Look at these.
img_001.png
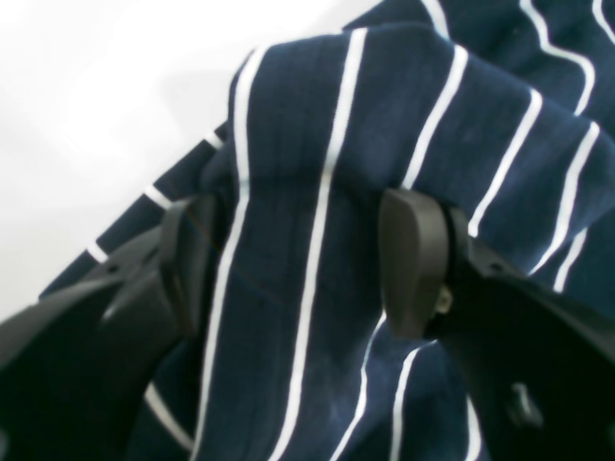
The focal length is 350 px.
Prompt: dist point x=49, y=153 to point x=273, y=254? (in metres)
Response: approx 0.087 m

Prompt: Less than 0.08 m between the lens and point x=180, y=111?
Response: no

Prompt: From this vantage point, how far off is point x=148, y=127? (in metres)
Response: Roughly 0.122 m.

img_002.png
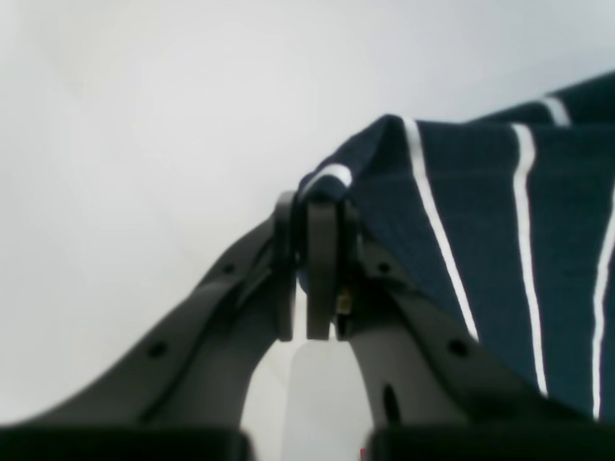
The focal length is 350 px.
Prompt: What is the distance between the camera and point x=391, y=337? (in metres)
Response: Maybe 0.077 m.

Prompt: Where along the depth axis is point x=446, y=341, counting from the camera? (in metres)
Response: About 0.065 m from the camera.

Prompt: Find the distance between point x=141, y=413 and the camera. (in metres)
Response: Around 0.052 m.

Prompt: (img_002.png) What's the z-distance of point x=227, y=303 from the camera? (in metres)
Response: About 0.077 m.

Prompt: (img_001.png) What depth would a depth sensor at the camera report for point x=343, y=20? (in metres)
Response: Roughly 0.124 m.

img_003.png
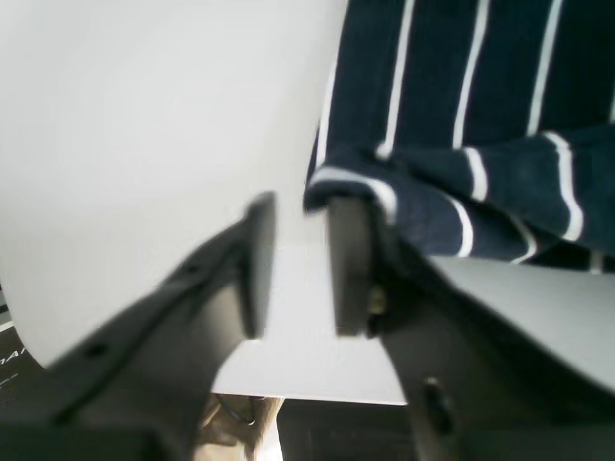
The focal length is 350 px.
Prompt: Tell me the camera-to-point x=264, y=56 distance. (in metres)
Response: 0.162 m, roughly.

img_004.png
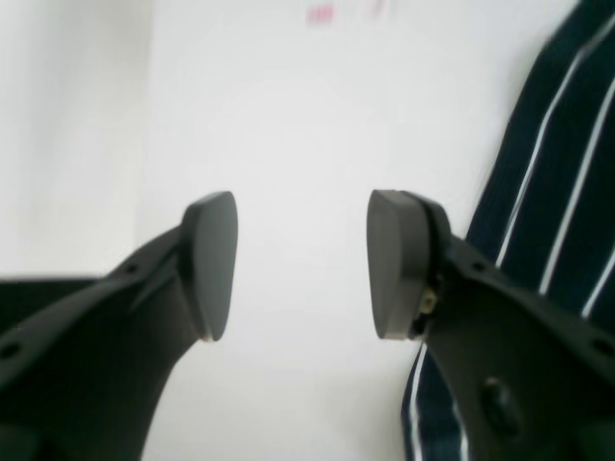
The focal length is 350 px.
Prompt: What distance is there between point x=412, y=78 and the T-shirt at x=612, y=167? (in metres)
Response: Around 0.134 m, point to point.

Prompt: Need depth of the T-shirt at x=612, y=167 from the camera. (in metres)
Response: The camera is 0.200 m from the T-shirt at x=612, y=167.

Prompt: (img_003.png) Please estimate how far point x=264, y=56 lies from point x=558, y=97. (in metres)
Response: Approximately 0.125 m.

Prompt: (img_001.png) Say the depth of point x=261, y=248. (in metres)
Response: Somewhere near 0.099 m.

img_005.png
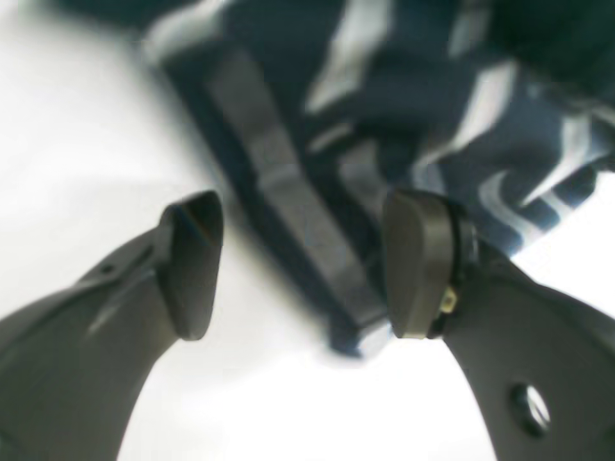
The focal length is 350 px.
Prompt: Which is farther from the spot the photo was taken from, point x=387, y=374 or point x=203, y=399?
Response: Point x=387, y=374 is further away.

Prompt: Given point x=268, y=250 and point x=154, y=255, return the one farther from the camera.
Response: Probably point x=268, y=250.

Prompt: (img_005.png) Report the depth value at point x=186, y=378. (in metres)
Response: 0.127 m.

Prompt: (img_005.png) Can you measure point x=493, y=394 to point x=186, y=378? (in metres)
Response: It comes to 0.101 m.

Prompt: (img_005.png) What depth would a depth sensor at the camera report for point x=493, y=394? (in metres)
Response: About 0.075 m.

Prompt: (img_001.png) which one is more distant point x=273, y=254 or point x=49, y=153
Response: That's point x=49, y=153.

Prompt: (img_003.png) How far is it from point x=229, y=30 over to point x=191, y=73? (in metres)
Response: 0.029 m or so.

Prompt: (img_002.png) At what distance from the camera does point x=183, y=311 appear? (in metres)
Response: I'd estimate 0.072 m.

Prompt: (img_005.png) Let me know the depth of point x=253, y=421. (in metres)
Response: Estimated at 0.136 m.

